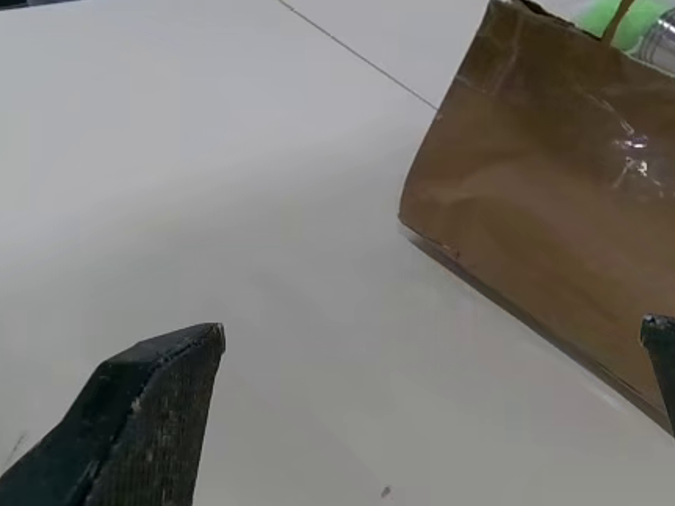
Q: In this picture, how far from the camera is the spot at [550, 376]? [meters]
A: 0.284 meters
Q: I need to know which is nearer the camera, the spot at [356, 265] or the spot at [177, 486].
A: the spot at [177, 486]
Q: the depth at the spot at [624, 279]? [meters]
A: 0.272 meters
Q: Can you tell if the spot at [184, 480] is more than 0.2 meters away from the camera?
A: no
